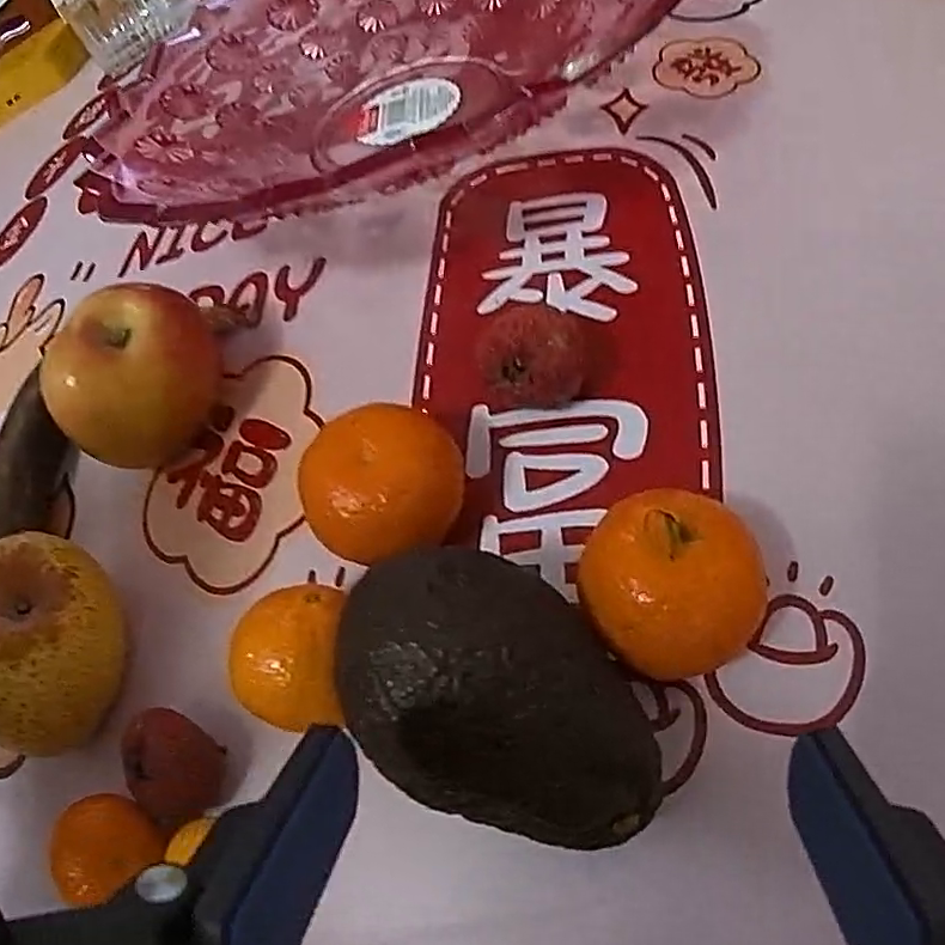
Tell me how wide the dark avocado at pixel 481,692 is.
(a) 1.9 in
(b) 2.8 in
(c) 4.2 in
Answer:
b
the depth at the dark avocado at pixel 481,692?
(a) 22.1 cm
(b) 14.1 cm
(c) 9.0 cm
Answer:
b
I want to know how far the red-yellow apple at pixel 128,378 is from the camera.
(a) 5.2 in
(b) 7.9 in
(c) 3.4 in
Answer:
b
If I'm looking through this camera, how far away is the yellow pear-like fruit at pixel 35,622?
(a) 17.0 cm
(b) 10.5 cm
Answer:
a
